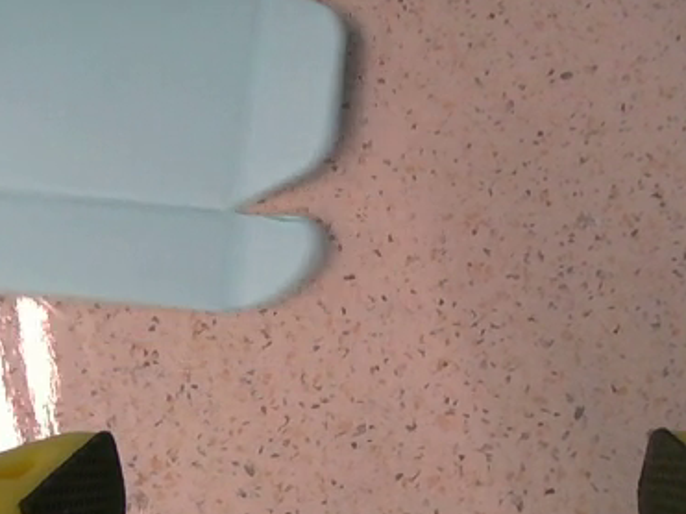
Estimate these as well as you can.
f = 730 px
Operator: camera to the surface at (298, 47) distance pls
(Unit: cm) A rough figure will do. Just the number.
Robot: 30
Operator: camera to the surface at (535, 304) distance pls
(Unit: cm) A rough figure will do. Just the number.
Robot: 27
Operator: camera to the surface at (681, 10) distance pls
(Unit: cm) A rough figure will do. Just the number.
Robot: 30
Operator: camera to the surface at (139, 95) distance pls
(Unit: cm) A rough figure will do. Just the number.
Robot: 30
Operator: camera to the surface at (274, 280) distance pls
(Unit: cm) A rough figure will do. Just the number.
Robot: 28
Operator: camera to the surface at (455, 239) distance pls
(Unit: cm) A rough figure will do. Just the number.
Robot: 28
